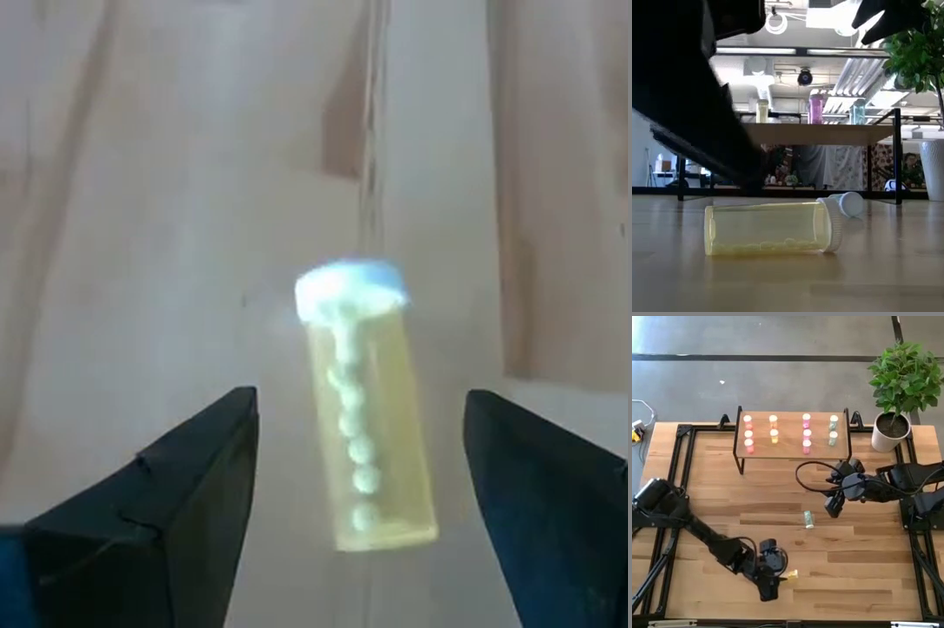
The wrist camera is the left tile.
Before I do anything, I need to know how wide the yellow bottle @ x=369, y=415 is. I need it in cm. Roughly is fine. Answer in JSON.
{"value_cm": 3}
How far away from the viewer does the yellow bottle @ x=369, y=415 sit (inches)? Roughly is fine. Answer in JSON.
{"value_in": 6}
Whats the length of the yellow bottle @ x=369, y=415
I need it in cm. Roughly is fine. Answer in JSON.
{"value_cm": 7}
